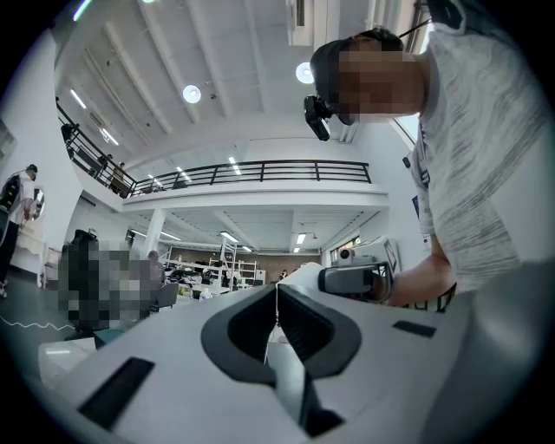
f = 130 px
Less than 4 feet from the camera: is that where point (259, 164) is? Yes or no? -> no
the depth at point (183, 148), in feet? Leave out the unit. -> 11.0
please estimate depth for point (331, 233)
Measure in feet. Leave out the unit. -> 14.7
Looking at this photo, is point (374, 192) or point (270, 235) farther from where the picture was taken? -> point (270, 235)
